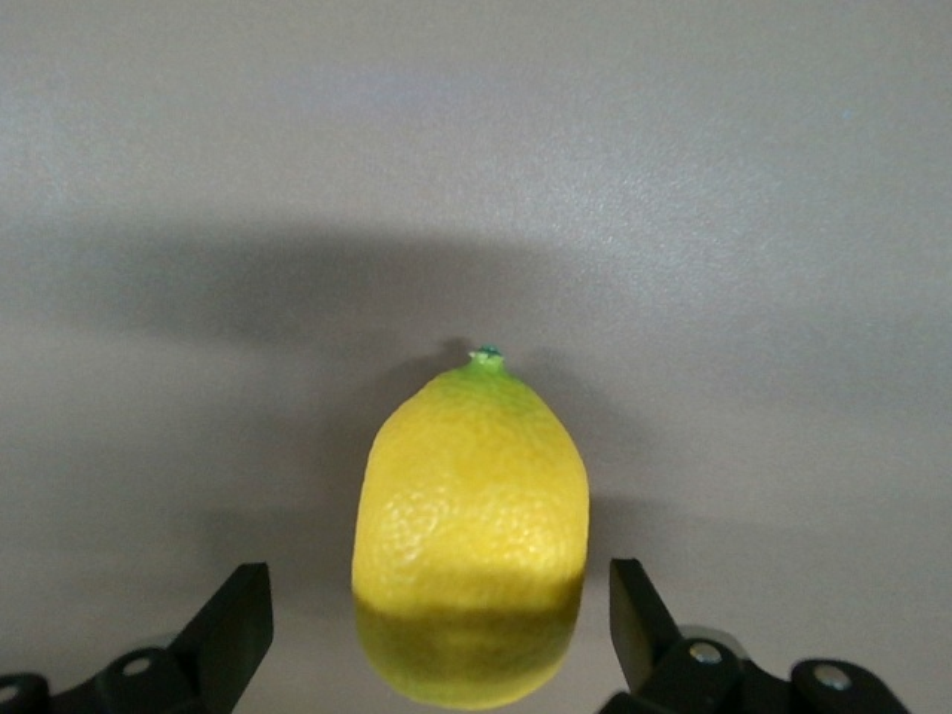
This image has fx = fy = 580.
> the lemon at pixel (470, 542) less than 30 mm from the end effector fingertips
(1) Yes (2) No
(2)
